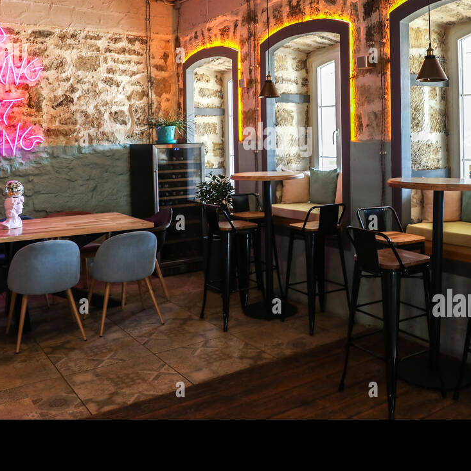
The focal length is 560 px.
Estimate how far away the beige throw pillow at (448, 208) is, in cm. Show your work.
Endpoints: (423, 206), (461, 206)
True span ~ 33.4 cm
Span in pixels = 461 - 423 = 38 px
Distance = focal length * true span / span in pixels = 560 * 33.4 / 38 = 492.2 cm
